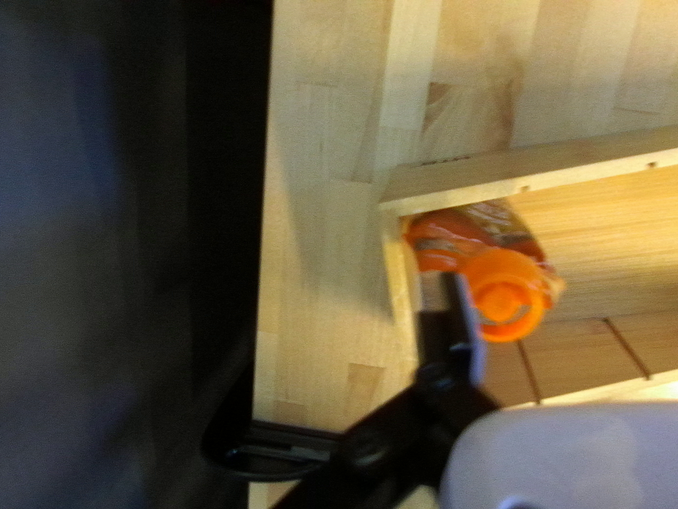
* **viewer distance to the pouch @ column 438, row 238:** 0.214 m.
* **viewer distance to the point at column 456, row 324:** 0.119 m.
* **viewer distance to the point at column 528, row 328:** 0.170 m.
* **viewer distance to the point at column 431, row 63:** 0.304 m.
